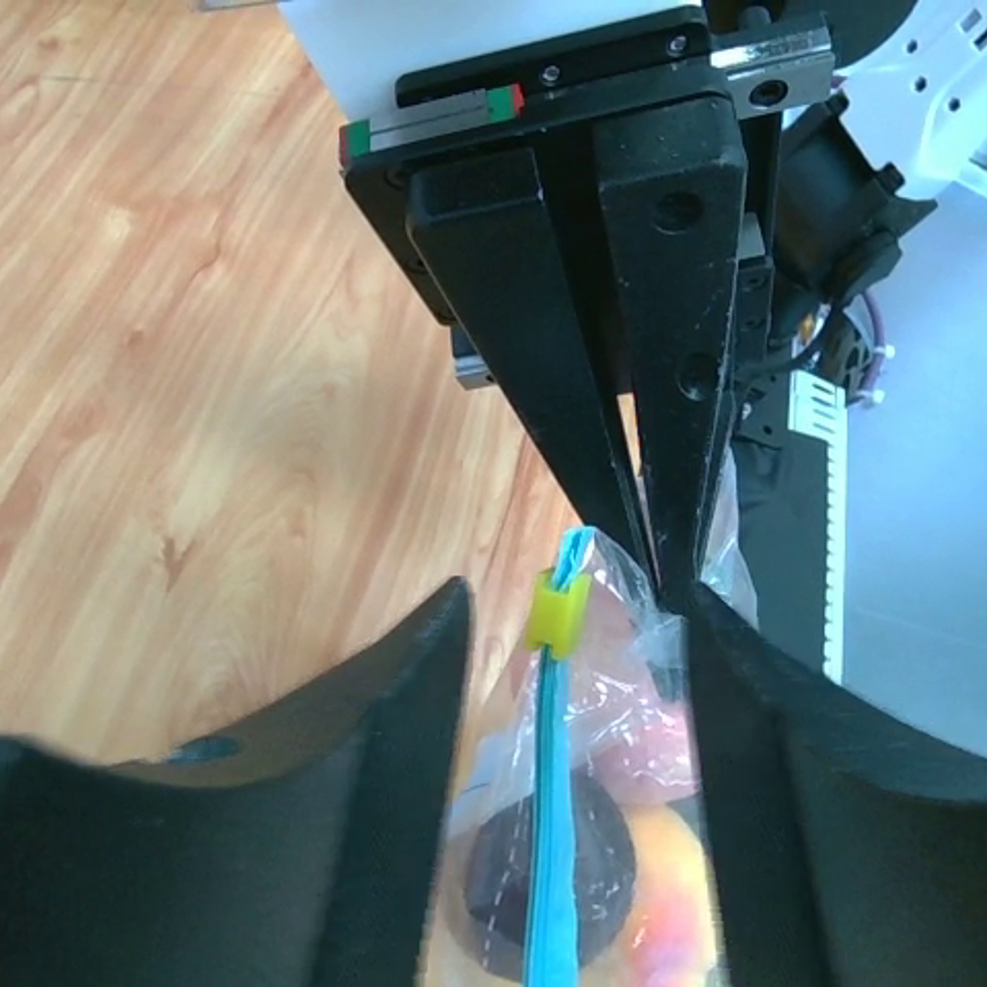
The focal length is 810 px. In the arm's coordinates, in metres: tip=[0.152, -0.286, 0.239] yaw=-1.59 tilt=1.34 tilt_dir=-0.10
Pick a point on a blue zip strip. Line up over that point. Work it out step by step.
Blue zip strip: at (552, 920)
Spot straight below the gripper: (575, 609)
Offset right in the picture: about 0.005 m, ignoring height (the point only appears left of the landing spot because of the viewpoint)
Offset up in the picture: about -0.053 m
Picture right, in the arm's axes = (cos(yaw), sin(yaw)) = (cos(-1.59), sin(-1.59)) = (-0.019, -1.000)
Picture up, in the arm's axes = (-sin(yaw), cos(yaw)) = (1.000, -0.019)
Move = offset right * picture right + offset up * picture up = 0.005 * (-0.019, -1.000) + (-0.053) * (1.000, -0.019) = (-0.053, -0.004) m
Goal = tip + move = (0.152, -0.286) + (-0.053, -0.004) = (0.099, -0.290) m
Distance to move = sqrt((-0.053)^2 + (-0.004)^2) = 0.053 m
Lined up before the move (within 0.02 m)? 0.053 >= 0.02, so no
